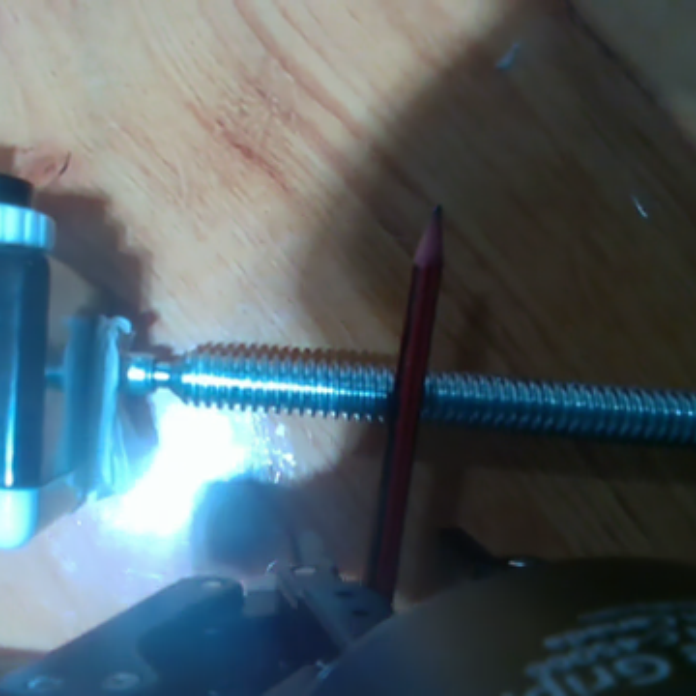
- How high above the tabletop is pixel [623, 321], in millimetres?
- 0 mm
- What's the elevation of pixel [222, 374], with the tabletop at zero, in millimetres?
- 25 mm
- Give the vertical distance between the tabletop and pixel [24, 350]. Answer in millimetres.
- 82 mm
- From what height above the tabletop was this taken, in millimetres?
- 244 mm
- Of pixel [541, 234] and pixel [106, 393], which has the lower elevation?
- pixel [541, 234]
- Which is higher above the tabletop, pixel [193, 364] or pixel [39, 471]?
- pixel [39, 471]
